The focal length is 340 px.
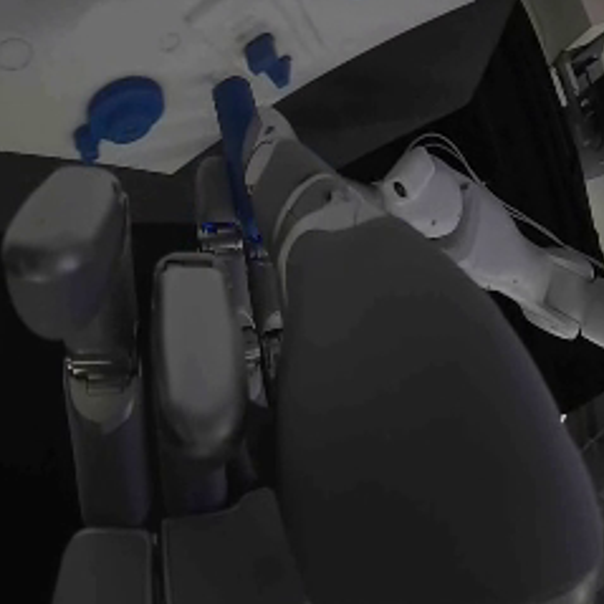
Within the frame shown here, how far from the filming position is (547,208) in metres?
1.077

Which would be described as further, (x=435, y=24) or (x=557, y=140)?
(x=557, y=140)

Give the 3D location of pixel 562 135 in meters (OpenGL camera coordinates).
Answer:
(1.000, 0.511, -1.009)

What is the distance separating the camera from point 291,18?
0.215 metres

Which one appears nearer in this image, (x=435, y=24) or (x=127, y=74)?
(x=127, y=74)

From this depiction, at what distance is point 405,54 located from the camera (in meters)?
0.334

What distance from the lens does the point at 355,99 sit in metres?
0.405

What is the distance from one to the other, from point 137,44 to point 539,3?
4.859 feet

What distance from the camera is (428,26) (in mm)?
289

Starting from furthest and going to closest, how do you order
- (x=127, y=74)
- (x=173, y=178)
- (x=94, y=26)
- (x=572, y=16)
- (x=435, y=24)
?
1. (x=572, y=16)
2. (x=173, y=178)
3. (x=435, y=24)
4. (x=127, y=74)
5. (x=94, y=26)

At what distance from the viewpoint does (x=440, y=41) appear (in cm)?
32.7

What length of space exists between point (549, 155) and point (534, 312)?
0.886 m

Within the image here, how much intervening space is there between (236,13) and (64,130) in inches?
5.87

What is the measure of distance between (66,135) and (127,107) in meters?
0.062

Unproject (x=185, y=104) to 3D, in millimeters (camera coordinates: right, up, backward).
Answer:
(-104, 136, -269)

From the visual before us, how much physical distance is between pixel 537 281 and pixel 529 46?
3.282 ft

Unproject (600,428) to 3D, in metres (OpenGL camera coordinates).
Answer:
(3.216, -1.177, -2.746)

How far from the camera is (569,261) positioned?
48.2 centimetres

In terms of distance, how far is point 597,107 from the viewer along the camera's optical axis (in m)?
1.007

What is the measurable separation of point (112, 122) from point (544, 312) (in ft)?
2.140

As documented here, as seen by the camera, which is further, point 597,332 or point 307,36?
point 597,332

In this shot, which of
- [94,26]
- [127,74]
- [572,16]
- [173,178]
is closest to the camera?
[94,26]

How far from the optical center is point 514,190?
110.7 cm
